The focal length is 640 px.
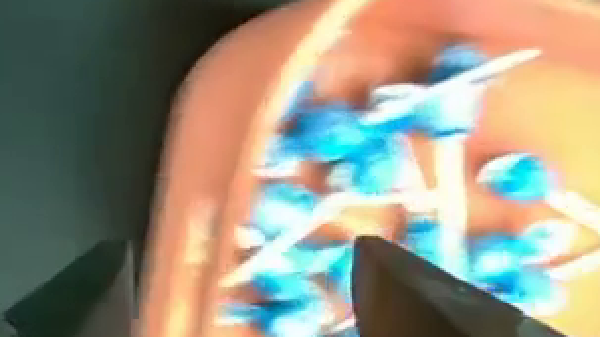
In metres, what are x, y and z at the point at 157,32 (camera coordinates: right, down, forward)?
(-0.046, -0.044, 0.203)

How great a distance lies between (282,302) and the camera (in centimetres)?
24.4

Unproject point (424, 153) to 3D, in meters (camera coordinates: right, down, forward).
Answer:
(0.045, -0.006, 0.253)

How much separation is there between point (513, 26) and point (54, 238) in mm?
169

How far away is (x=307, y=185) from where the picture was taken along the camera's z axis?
23.7 centimetres

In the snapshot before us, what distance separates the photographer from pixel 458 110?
0.816 ft

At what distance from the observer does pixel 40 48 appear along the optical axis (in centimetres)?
19.0

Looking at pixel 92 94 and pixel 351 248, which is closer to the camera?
pixel 92 94

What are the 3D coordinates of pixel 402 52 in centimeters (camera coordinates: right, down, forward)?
(3.5, -4.1, 23.9)

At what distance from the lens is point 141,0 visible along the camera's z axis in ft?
0.652

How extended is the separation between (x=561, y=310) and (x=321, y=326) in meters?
0.110

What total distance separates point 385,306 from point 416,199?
0.165 meters

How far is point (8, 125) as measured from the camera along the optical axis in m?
0.192

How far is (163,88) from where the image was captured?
0.684 feet

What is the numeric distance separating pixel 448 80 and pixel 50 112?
0.142 meters

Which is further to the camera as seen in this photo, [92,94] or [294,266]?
[294,266]

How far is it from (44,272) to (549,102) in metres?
0.200

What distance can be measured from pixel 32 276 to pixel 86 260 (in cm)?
13.5

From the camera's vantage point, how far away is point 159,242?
21.3 centimetres

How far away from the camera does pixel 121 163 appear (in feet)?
0.686
